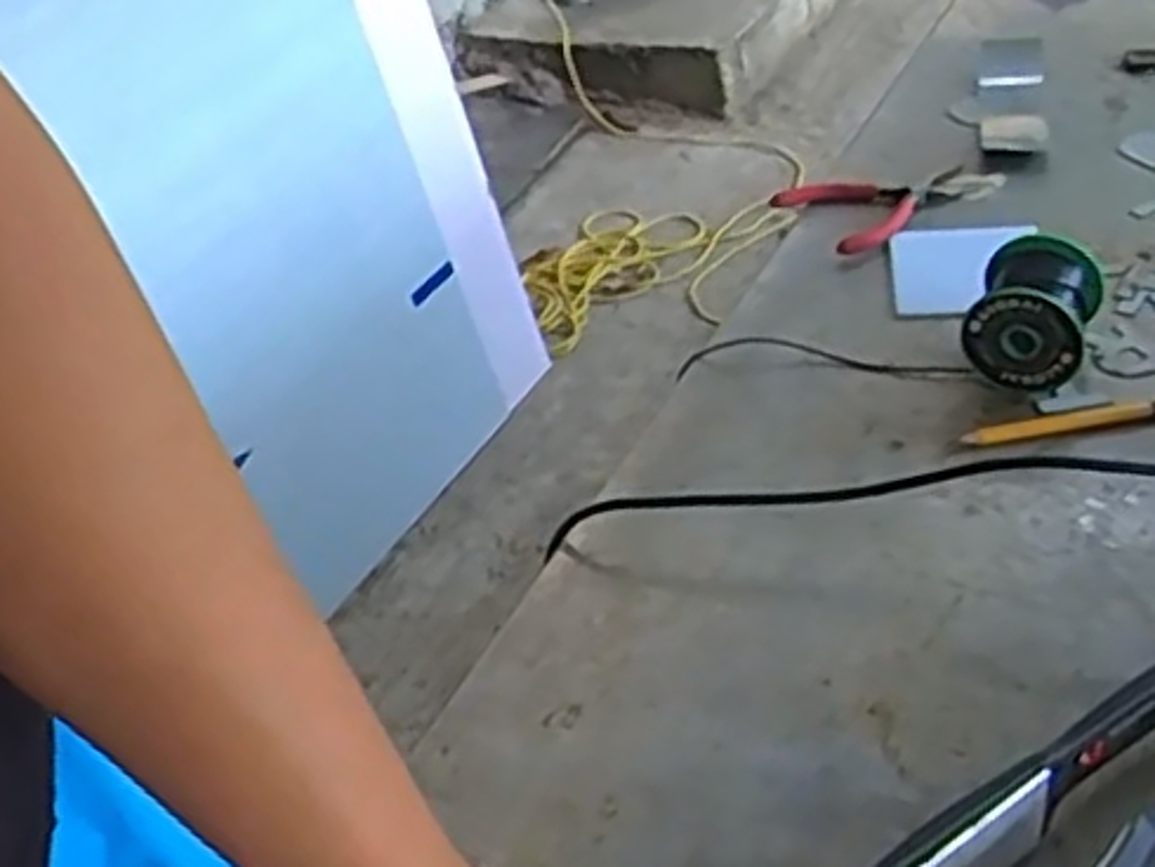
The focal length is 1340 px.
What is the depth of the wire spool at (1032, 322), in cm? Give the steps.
Opposite edges: (1056, 236), (1006, 388)
True span across the view ≈ 9.6 cm
Apparent span = √((1056 − 1006)² + (388 − 236)²) = 160 px
Depth = focal length × true span / apparent span = 1340 × 9.6 / 160 = 80.4 cm
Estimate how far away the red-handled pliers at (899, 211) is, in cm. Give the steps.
Opposite edges: (768, 205), (1004, 178)
True span across the view ≈ 17.6 cm
Apparent span = √((1004 − 768)² + (205 − 178)²) = 238 px
Depth = focal length × true span / apparent span = 1340 × 17.6 / 238 = 99.1 cm
